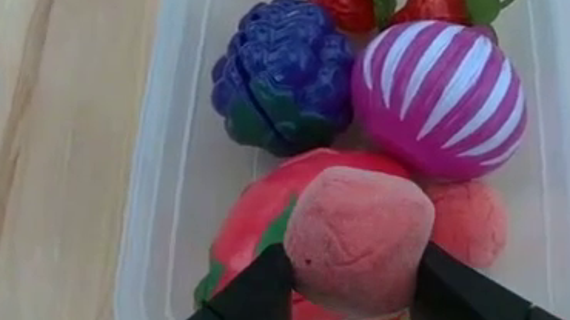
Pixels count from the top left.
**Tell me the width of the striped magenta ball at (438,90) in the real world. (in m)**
0.052 m.

